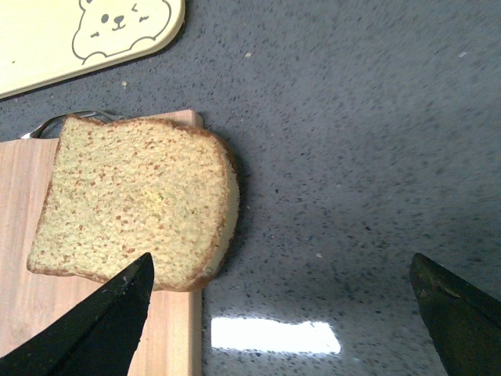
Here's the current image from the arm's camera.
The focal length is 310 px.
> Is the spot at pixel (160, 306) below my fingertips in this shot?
yes
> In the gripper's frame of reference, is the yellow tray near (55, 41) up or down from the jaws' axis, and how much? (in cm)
up: 4.6 centimeters
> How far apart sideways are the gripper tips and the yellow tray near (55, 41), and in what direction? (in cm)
left: 20.2 centimeters
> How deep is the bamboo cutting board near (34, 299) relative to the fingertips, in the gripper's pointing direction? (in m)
around 0.083 meters
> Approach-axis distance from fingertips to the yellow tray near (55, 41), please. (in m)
around 0.261 meters
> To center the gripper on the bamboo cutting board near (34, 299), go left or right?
left
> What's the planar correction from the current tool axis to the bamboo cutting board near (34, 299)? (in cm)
left: 17.0 centimeters and down: 11.5 centimeters
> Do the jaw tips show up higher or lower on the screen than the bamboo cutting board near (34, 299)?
higher
